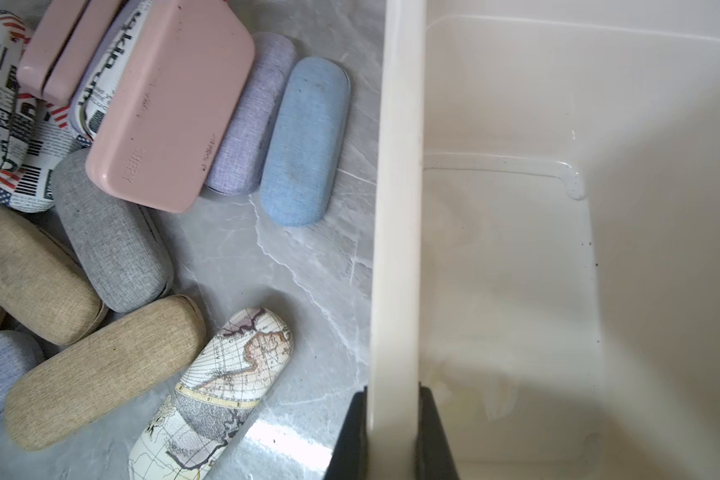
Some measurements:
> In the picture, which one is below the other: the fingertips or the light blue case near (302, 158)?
the fingertips
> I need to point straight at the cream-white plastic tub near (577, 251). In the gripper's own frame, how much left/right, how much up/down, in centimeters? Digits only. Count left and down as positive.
-18.2, 2.9
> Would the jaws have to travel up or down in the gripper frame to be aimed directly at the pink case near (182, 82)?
up
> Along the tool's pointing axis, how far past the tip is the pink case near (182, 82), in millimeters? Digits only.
182
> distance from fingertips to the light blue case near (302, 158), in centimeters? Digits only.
22.1
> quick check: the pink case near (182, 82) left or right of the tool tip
left
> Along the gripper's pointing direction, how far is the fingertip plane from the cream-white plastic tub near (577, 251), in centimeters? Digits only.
16.9
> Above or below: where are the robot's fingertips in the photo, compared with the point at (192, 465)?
above
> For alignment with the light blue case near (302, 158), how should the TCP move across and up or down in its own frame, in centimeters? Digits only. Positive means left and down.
7.1, -4.2
